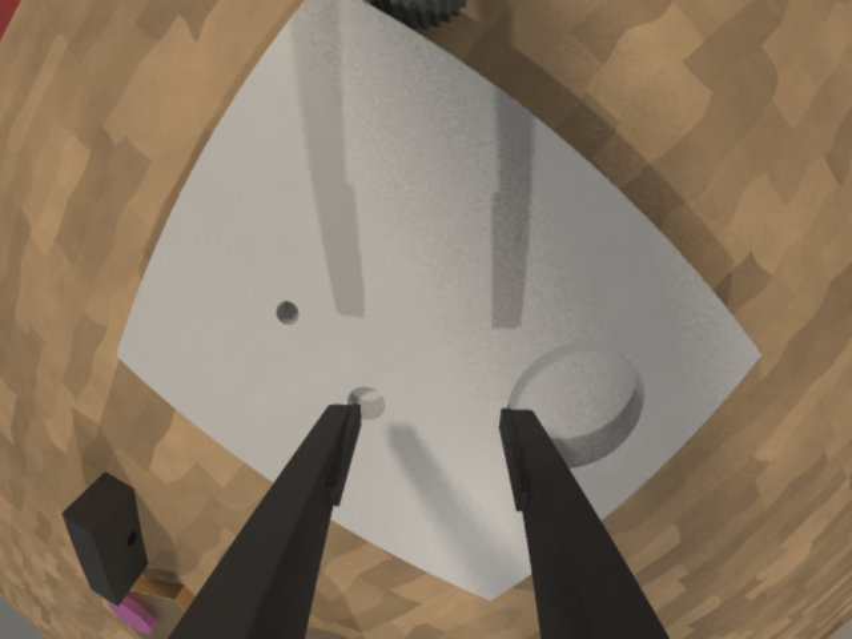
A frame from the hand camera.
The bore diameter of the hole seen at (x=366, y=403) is 13 mm.
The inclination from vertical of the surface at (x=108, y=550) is 0°.
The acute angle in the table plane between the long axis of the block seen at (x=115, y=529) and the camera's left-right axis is 72°.
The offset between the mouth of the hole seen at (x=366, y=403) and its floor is 5 mm.
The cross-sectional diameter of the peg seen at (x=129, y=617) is 47 mm.
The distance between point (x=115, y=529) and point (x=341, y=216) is 246 mm.
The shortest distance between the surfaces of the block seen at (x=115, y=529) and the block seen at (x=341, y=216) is 122 mm.
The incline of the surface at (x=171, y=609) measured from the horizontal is 0°.
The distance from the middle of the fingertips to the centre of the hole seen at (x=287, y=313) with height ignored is 54 mm.
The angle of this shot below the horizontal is 73°.
